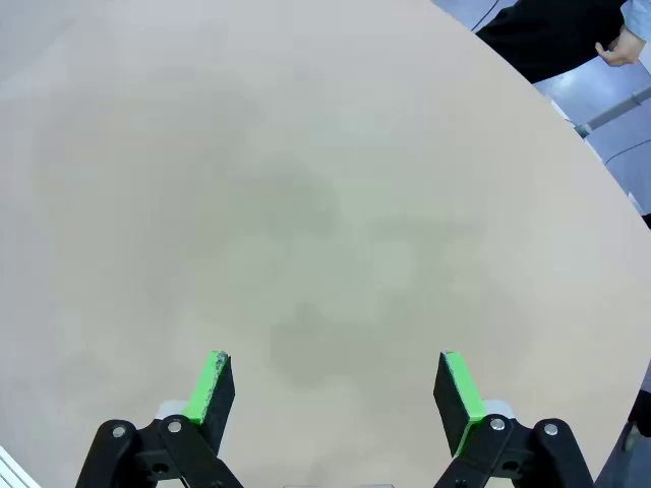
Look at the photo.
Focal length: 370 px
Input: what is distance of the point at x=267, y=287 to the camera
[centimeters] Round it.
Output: The depth is 24 cm.
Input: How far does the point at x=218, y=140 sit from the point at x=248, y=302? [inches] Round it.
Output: ~5 in
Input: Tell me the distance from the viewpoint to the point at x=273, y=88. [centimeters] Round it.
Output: 26 cm or so.
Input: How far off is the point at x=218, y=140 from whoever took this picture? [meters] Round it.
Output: It's about 0.25 m away.
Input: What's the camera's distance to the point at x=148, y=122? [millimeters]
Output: The camera is 243 mm from the point at x=148, y=122.
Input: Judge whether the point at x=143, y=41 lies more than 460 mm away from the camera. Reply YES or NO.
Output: NO
